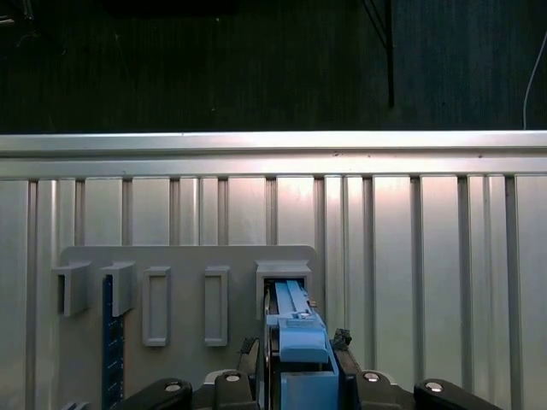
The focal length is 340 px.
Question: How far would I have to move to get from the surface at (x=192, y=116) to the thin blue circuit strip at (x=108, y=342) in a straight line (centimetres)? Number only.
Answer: 93.9

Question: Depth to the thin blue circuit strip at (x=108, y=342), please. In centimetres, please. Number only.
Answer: 24.2

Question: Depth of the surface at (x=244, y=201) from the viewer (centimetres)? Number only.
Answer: 27.7

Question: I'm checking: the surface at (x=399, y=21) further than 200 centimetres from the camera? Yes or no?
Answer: No.

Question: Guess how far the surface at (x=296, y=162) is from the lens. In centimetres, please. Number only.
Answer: 27.8

